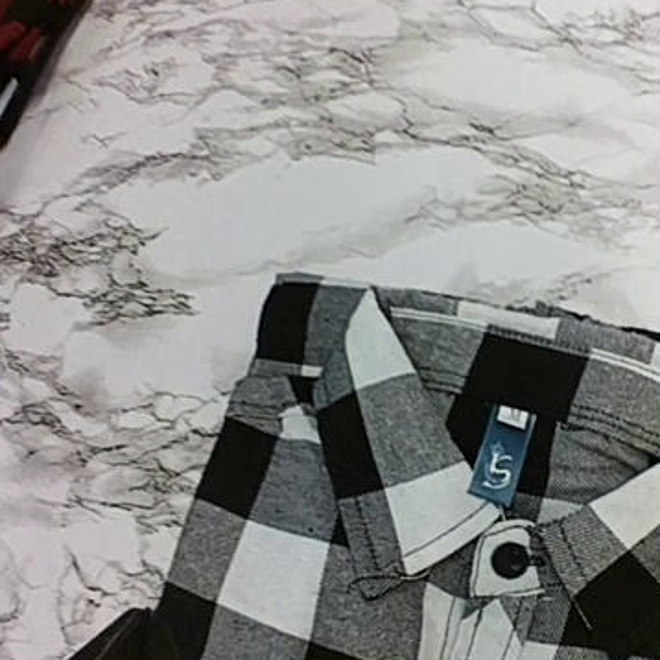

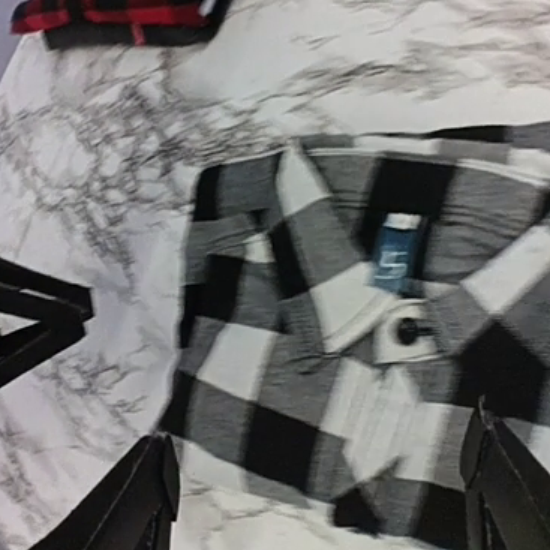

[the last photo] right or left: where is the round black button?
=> right
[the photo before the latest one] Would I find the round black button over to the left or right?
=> right
